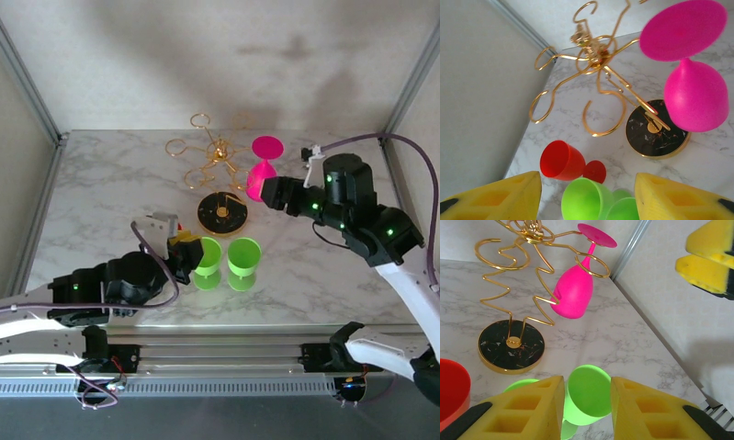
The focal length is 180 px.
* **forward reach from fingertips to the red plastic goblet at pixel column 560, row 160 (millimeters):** 268
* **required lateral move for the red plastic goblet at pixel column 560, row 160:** left
